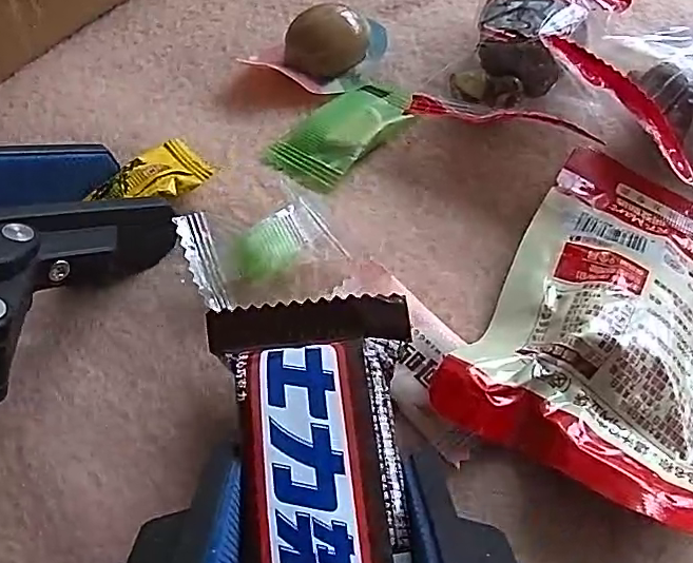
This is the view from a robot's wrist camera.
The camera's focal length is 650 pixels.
The surface at 408,273 appears at a camera distance of 15.2 centimetres.
The 3D distance between the surface at 408,273 and the surface at 577,174 comes to 5.8 centimetres.
Measured from the camera, the surface at 507,469 is 12.4 centimetres away.
In this image, the depth of the surface at 90,27 is roughly 22.4 centimetres.
Out of the surface at 267,469 and the surface at 577,174, closest to the camera is the surface at 267,469.
